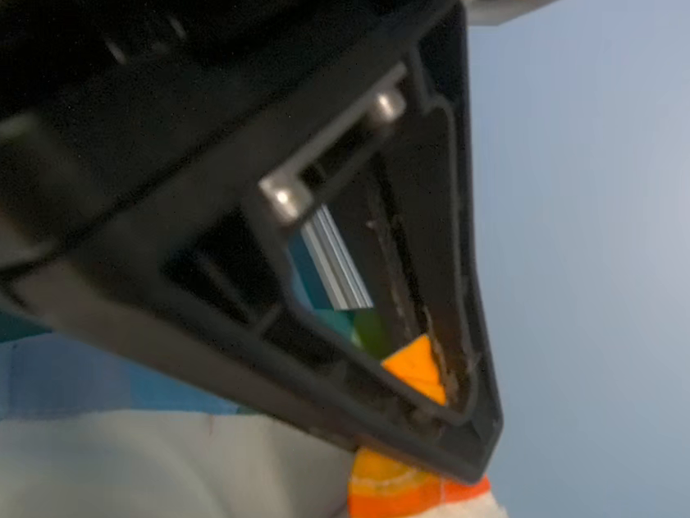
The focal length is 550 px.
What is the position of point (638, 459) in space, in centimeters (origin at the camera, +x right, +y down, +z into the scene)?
(27.0, 17.3, 46.2)

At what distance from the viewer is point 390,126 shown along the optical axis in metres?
0.080

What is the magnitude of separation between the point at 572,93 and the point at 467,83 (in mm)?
541

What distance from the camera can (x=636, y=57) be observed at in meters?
0.529

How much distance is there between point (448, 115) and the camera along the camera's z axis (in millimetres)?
87

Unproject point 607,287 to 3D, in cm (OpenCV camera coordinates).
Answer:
(26.0, 2.6, 50.3)

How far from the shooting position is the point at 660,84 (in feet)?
1.673

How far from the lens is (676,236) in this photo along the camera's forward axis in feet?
1.557

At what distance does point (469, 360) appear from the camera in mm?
104

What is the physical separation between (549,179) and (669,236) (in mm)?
137

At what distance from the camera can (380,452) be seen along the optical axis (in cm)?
9.3

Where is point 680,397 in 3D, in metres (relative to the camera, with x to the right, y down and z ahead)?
(0.306, 0.119, 0.450)

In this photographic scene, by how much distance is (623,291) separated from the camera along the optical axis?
1.620 ft

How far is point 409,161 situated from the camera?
9.4cm
